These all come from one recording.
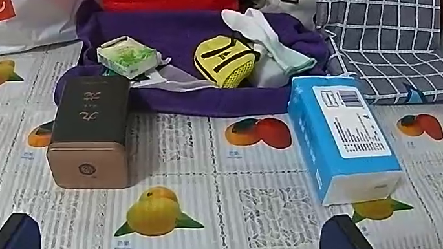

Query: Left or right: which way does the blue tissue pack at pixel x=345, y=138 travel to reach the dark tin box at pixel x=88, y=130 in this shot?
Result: left
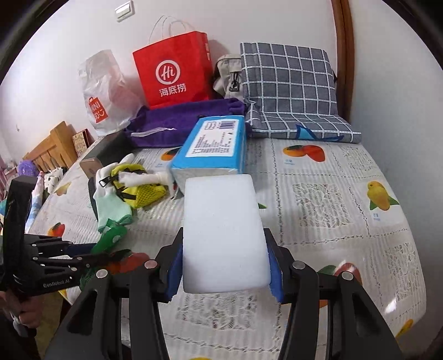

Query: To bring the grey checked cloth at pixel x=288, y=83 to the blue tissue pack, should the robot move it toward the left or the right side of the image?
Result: left
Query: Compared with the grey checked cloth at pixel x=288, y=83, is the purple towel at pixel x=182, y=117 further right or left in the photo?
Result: left
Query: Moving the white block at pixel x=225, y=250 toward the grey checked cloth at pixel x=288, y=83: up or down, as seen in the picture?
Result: up
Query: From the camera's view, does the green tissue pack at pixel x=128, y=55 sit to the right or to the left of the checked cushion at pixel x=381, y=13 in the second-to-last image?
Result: left
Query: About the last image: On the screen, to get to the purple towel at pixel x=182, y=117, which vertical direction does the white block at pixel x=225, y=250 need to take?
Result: up
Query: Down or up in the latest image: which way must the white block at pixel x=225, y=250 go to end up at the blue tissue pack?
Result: up
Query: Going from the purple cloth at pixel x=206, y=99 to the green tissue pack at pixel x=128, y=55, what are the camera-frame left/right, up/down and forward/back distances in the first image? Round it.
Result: 0.10 m left, 0.06 m up, 0.04 m forward
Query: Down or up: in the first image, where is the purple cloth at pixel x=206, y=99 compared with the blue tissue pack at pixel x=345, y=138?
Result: up
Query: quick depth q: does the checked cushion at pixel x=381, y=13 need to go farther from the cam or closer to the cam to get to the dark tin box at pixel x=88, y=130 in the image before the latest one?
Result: closer
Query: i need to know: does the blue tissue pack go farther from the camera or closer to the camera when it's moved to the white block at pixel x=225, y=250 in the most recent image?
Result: closer
